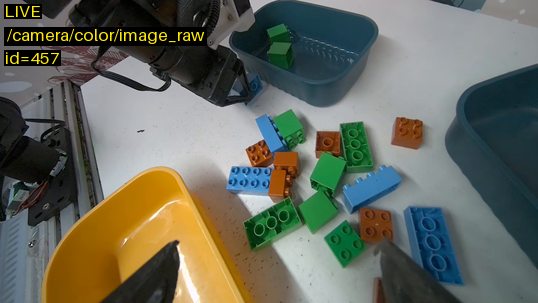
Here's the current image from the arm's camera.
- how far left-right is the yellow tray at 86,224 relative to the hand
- 9.1 inches left.
